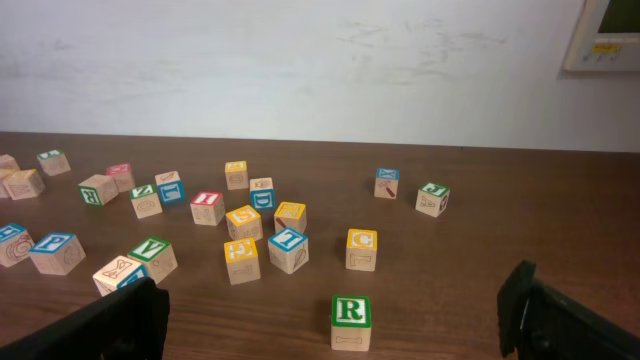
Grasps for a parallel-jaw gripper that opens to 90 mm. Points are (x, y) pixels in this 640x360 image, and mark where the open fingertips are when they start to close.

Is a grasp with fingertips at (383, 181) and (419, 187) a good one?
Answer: No

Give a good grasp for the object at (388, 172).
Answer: [[368, 186], [405, 191]]

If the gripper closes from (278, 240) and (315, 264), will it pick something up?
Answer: Yes

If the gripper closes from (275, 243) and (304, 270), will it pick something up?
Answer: Yes

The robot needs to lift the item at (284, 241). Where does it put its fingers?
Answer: [[265, 242], [309, 277]]

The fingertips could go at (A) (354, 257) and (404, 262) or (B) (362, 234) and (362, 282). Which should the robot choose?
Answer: B

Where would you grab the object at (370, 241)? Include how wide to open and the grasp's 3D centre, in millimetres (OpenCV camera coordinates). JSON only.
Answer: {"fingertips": [[337, 253], [385, 259]], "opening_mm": 51, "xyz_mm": [47, 82, 345]}

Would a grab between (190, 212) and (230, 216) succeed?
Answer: Yes

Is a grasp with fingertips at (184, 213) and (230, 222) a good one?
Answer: Yes

